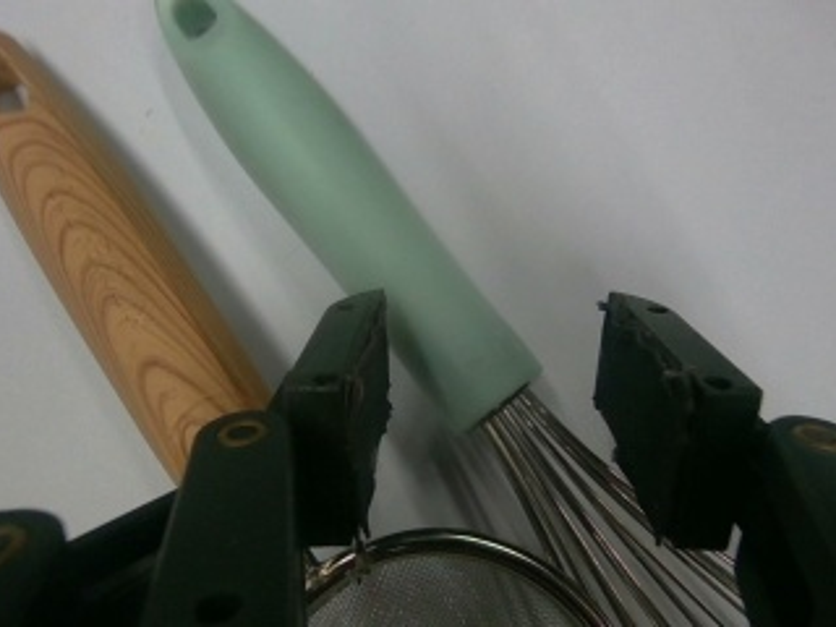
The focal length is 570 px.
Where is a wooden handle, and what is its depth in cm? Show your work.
Pixel: (147, 320)
Edge pixels: (46, 273), (145, 209)
Apparent size = sqrt((145 - 46)^2 + (273 - 209)^2) = 118 px
Real size ≈ 2.3 cm
Distance from the camera = focal length * real size / apparent size = 570 * 2.3 / 118 = 11.1 cm
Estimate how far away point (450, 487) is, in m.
0.128
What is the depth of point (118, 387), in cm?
10.5
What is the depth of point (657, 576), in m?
0.110
